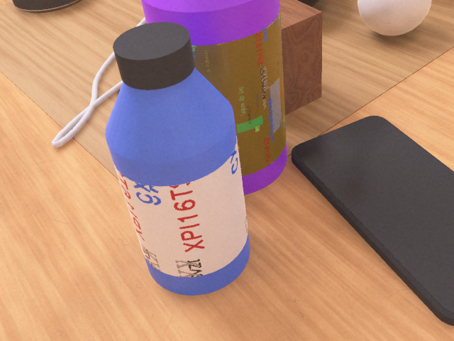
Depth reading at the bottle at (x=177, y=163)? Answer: 211 millimeters
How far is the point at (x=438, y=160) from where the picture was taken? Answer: 312 millimeters
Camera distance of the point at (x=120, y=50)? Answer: 203 millimeters
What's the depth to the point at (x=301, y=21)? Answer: 337 millimeters
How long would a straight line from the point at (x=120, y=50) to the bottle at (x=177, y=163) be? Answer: 48 millimeters
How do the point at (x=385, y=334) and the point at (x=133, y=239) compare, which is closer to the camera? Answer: the point at (x=385, y=334)
